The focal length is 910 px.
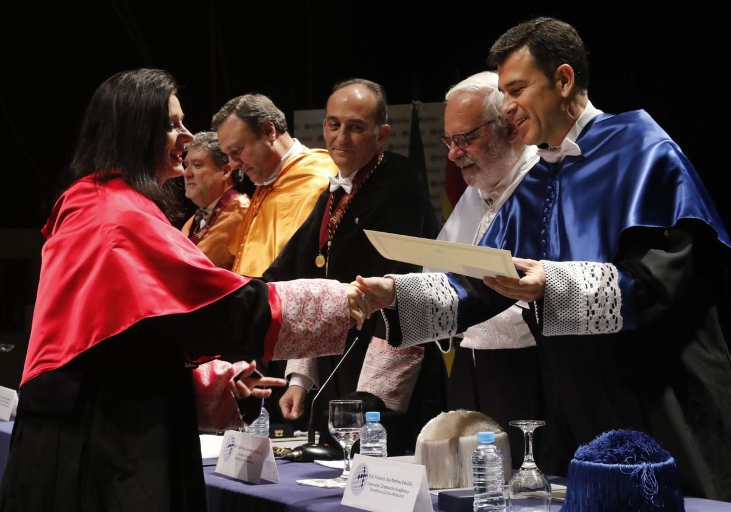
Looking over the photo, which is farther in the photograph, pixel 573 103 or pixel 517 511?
pixel 573 103

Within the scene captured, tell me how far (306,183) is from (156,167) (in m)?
1.96

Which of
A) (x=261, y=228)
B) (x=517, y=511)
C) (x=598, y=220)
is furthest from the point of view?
(x=261, y=228)

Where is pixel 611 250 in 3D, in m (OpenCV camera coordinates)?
(0.65, -0.01, 2.40)

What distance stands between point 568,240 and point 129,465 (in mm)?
1307

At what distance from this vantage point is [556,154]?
2689 millimetres

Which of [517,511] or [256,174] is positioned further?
[256,174]

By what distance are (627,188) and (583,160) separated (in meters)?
0.20

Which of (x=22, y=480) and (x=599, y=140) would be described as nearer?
(x=22, y=480)

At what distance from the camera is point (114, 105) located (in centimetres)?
229

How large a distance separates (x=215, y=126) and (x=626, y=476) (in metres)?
3.43

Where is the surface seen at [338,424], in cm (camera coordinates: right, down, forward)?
(-7, 44, 238)

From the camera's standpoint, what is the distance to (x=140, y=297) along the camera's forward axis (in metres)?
2.04

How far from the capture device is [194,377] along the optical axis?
7.98ft

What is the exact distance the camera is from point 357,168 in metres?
3.75

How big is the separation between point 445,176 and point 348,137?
2604 mm

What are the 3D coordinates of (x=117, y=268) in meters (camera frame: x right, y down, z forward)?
(-0.56, 0.03, 2.06)

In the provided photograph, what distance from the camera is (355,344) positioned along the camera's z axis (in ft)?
11.3

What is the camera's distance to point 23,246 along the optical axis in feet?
23.5

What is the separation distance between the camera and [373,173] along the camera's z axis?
369 cm

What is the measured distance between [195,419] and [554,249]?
1.10 metres

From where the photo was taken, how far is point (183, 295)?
6.88 feet

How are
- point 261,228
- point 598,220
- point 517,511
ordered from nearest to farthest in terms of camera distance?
1. point 517,511
2. point 598,220
3. point 261,228
